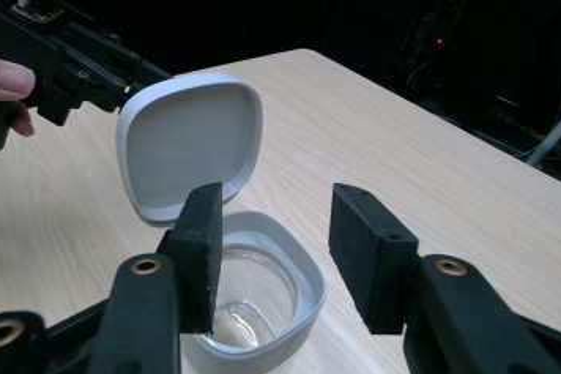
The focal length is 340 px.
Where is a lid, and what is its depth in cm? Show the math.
Pixel: (189, 123)
Edge pixels: (121, 166), (260, 119)
Size in the image = sqrt((260 - 121)^2 + (166 - 119)^2) = 147 px
Physical size ≈ 7.3 cm
Depth = focal length * physical size / size in the image = 340 * 7.3 / 147 = 16.9 cm
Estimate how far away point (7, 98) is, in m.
0.182
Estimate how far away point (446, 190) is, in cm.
39.4
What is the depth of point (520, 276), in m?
0.315
